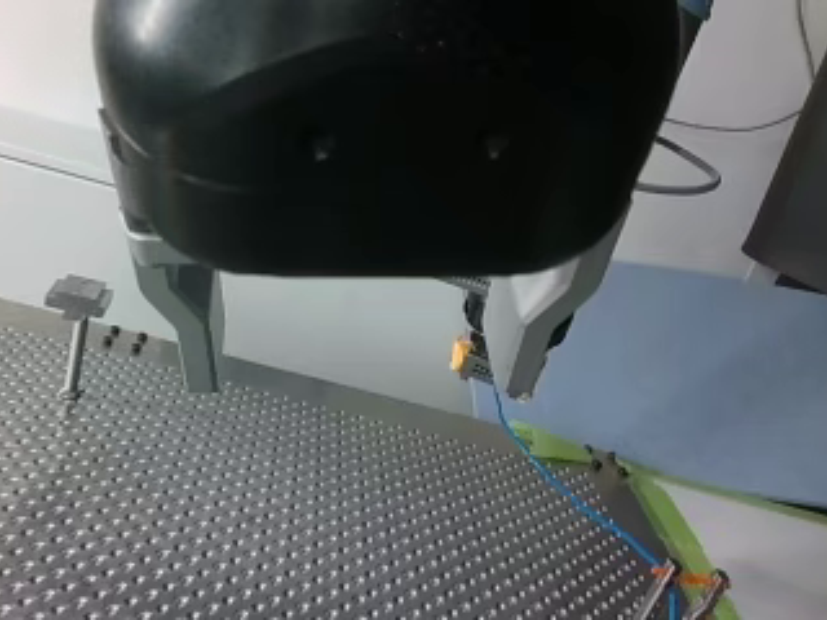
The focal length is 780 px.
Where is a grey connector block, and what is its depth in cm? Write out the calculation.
Position in the image: (81, 295)
Endpoints: (51, 290), (107, 308)
Apparent size = sqrt((107 - 51)^2 + (308 - 290)^2) = 59 px
Real size: about 4.5 cm
Depth = focal length * real size / apparent size = 780 * 4.5 / 59 = 59.5 cm
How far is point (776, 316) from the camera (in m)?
1.202
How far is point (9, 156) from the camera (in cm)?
123.7
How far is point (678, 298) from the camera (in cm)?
121.0
